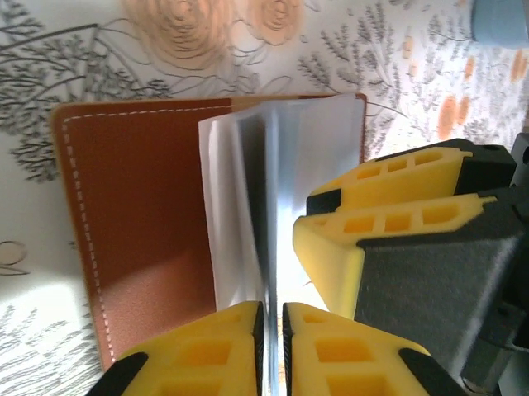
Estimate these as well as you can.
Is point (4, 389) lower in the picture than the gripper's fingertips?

Yes.

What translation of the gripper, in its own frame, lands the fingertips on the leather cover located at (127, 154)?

From the current fingertip position, the leather cover is reached by moving 1.8 inches left, 1.6 inches up and 1.0 inches forward.

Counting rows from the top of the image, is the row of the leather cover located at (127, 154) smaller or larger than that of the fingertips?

The row number is smaller for the leather cover located at (127, 154).

